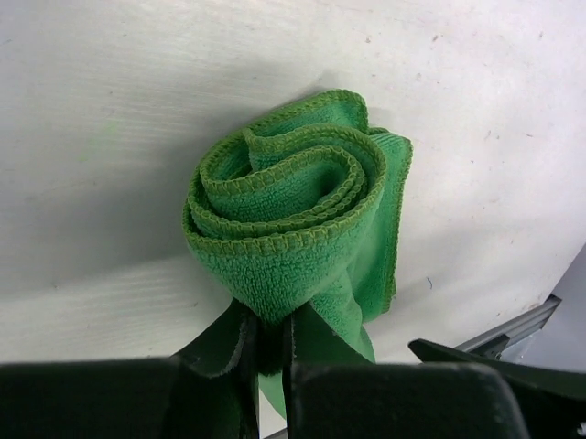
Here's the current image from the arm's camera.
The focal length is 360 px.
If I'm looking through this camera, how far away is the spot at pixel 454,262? 12.7 inches
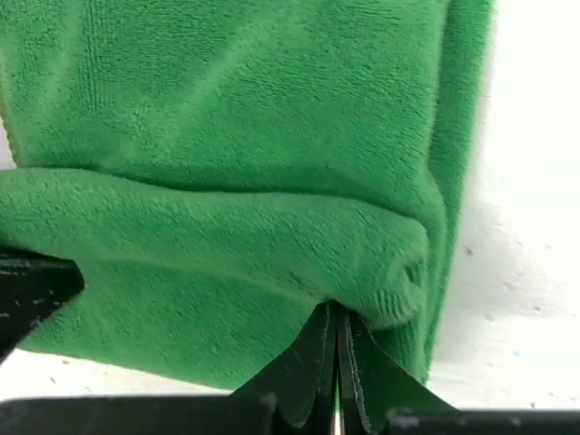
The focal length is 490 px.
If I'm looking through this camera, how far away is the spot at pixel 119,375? 8.8 inches
